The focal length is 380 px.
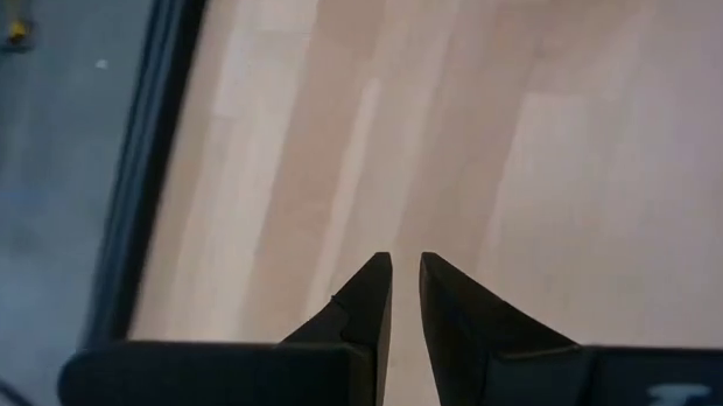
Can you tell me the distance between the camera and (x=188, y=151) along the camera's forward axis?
0.295 metres

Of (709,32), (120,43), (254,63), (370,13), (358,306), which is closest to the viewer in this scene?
(358,306)

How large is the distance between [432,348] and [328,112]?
188 millimetres

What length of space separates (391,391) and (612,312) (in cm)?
12.6

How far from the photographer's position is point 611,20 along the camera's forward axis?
18.7 cm

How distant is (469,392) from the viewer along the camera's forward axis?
2.64 inches

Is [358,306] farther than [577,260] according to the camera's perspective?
No

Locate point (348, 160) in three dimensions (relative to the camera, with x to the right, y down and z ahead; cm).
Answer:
(-0.8, -2.7, 24.0)

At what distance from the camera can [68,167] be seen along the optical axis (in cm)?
174.5

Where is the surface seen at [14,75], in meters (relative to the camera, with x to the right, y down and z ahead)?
(-1.791, -0.660, 1.974)

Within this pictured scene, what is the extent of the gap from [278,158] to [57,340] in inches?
79.71

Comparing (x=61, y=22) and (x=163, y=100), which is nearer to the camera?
(x=163, y=100)

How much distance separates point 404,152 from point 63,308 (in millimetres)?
2050

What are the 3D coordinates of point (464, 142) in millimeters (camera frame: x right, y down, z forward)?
(58, -34, 212)

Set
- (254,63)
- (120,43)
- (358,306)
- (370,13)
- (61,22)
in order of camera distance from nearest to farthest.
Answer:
(358,306)
(370,13)
(254,63)
(120,43)
(61,22)

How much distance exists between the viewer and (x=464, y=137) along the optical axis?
0.212 m

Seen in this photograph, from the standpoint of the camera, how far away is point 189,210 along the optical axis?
290mm

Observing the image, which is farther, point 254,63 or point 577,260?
point 254,63

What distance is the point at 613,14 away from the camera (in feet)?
0.613

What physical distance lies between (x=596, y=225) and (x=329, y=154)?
15.6 centimetres

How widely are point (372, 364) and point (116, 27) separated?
213.2 centimetres

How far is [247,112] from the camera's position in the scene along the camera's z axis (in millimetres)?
274

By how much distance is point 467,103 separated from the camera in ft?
0.699
